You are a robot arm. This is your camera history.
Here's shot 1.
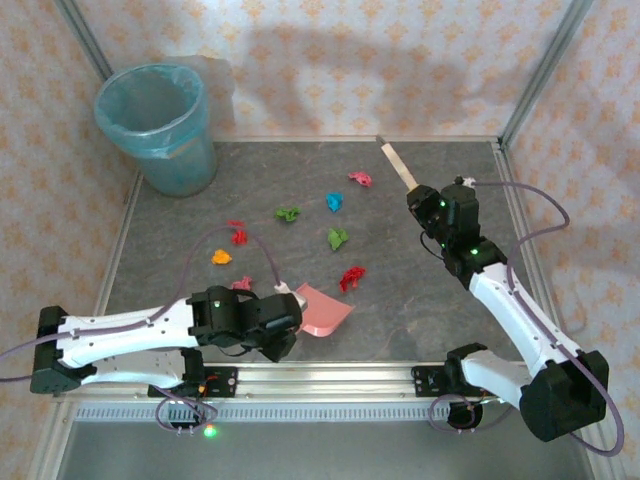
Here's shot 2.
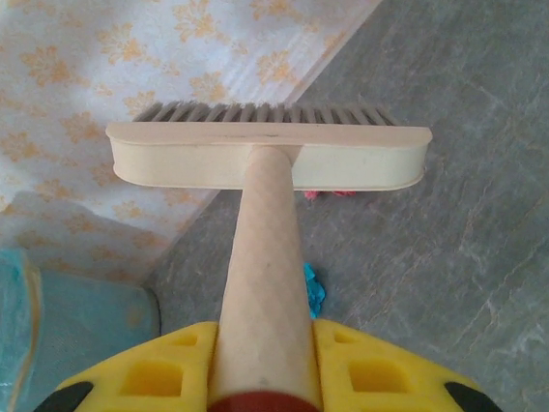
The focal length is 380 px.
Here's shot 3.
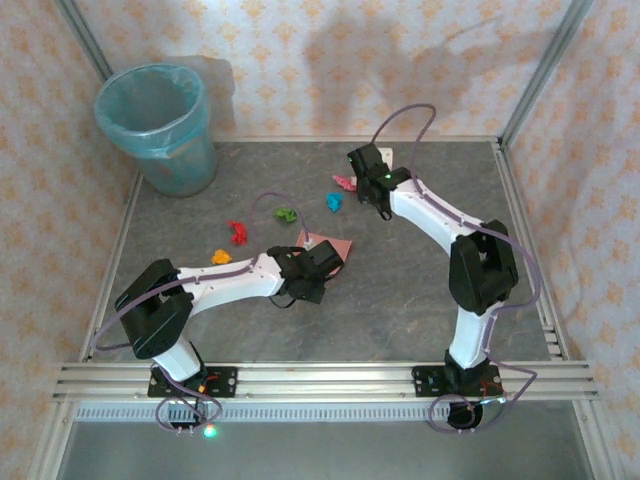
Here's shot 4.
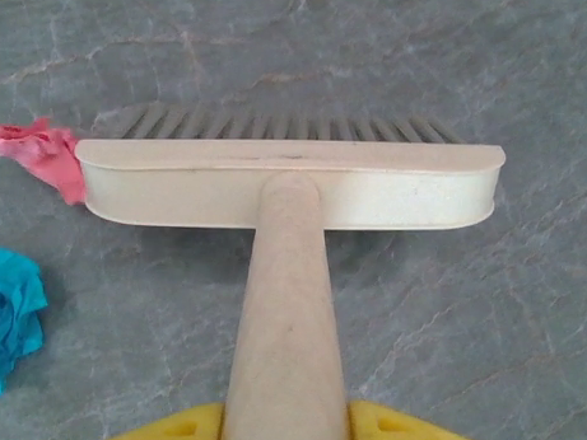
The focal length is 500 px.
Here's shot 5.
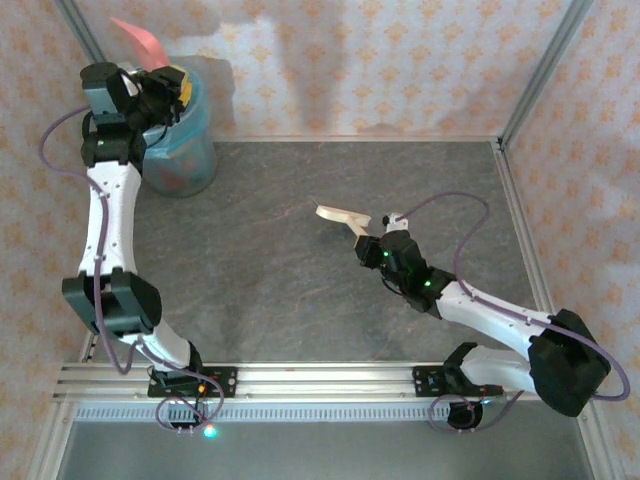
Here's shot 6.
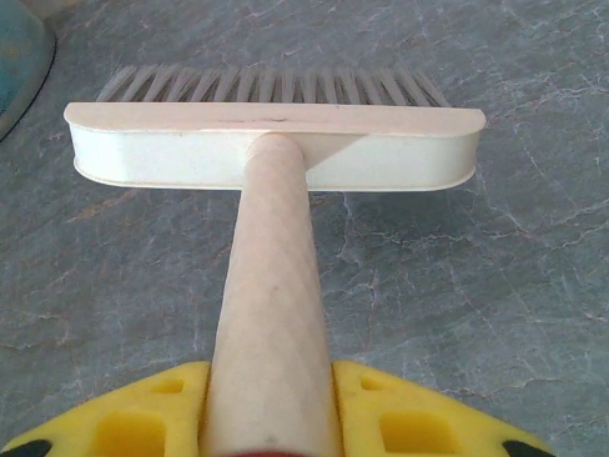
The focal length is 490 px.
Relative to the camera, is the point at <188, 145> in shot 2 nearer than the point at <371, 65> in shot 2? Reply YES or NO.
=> YES
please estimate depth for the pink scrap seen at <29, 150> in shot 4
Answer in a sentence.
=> The camera depth at the pink scrap seen at <29, 150> in shot 4 is 21.6 cm.
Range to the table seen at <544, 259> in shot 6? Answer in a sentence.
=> Seen from the camera, the table seen at <544, 259> in shot 6 lies at a depth of 21.5 cm.
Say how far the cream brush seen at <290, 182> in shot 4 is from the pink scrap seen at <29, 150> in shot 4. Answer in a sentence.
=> The real-world distance between the cream brush seen at <290, 182> in shot 4 and the pink scrap seen at <29, 150> in shot 4 is approximately 12.7 cm.
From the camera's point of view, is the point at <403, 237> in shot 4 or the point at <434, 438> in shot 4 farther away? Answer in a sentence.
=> Looking at the point at <434, 438> in shot 4 and the point at <403, 237> in shot 4, the one further back is the point at <403, 237> in shot 4.
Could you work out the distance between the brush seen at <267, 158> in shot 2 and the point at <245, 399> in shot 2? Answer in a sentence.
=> The distance from the brush seen at <267, 158> in shot 2 to the point at <245, 399> in shot 2 is 10.5 cm.
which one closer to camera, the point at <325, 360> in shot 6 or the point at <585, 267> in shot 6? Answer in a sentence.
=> Between the point at <325, 360> in shot 6 and the point at <585, 267> in shot 6, the one more in the foreground is the point at <325, 360> in shot 6.
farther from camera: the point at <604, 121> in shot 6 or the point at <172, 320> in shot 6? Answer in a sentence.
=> Of the point at <604, 121> in shot 6 and the point at <172, 320> in shot 6, the one sitting further away is the point at <172, 320> in shot 6.
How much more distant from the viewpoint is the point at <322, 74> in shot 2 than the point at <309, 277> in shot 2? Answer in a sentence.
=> Compared with the point at <309, 277> in shot 2, the point at <322, 74> in shot 2 is farther from the lens by 10.3 cm.
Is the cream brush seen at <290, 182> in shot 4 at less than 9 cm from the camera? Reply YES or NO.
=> NO
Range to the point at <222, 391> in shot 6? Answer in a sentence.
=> In camera coordinates, the point at <222, 391> in shot 6 has a depth of 8.0 cm.
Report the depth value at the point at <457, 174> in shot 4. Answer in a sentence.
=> Seen from the camera, the point at <457, 174> in shot 4 lies at a depth of 17.2 cm.
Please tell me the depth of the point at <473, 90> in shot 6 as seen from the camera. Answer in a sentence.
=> The camera is separated from the point at <473, 90> in shot 6 by 26.4 cm.
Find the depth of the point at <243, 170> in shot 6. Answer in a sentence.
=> In camera coordinates, the point at <243, 170> in shot 6 has a depth of 15.7 cm.
